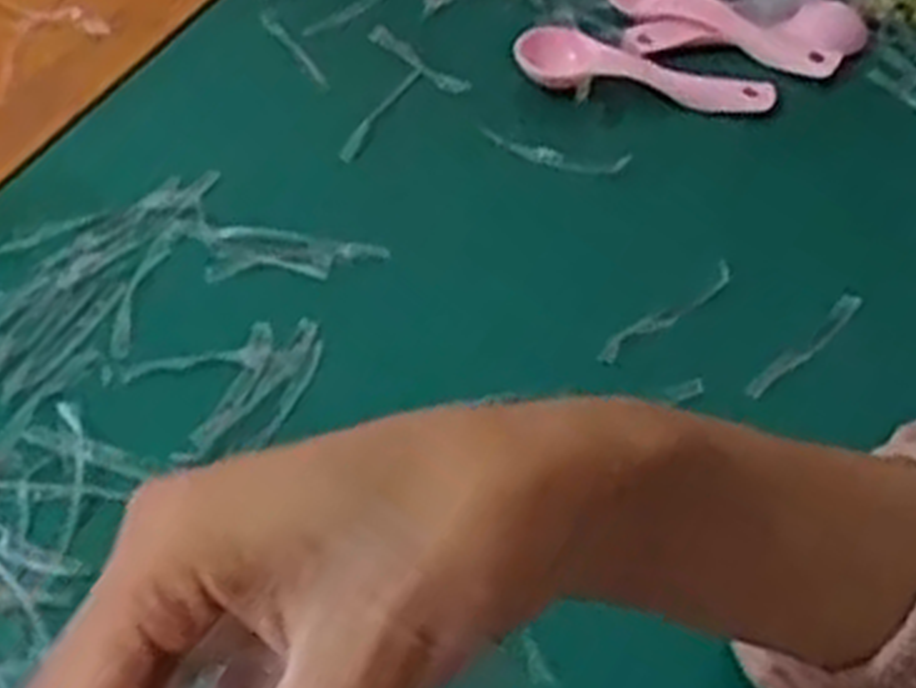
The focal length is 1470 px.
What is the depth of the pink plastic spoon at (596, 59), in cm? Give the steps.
Opposite edges: (513, 44), (768, 113)
Physical size across the line of sight ≈ 11.5 cm
Size in pixels = √((768 - 513)² + (113 - 44)²) = 264 px
Depth = focal length × physical size / size in pixels = 1470 × 11.5 / 264 = 64.0 cm
